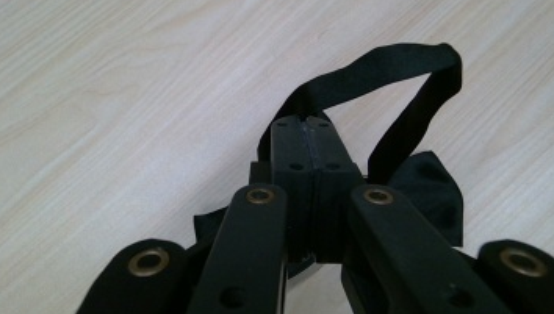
* **point (312, 291) range from camera:** 17 cm
* **point (326, 46) range from camera:** 20 cm
* **point (550, 166) range from camera:** 17 cm
* **point (135, 235) range from camera:** 18 cm
* **point (493, 250) range from camera:** 6 cm
